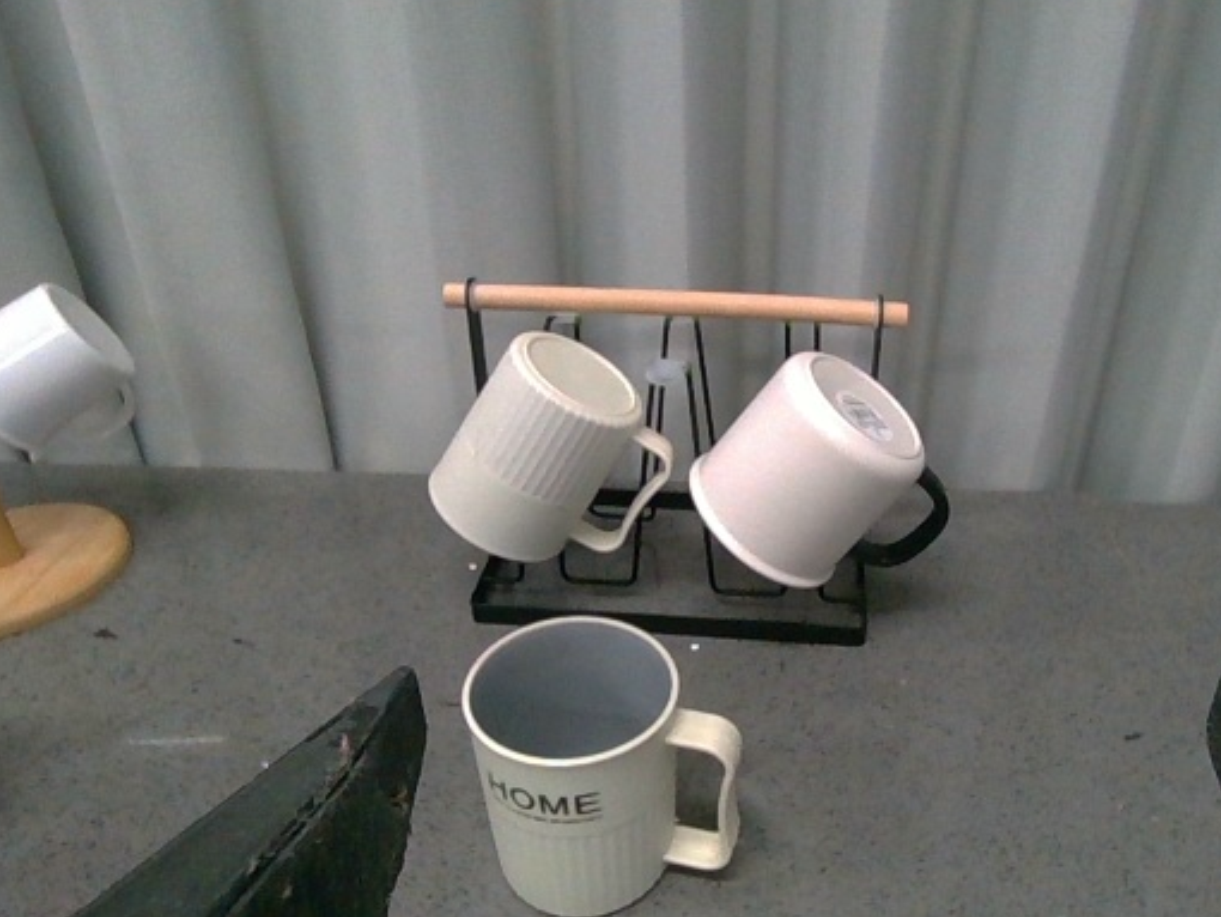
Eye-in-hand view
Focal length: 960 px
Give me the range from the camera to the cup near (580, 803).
34.7cm
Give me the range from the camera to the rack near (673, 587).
57.9cm
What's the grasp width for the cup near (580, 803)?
9.9cm
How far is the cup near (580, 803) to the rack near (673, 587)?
23.9cm
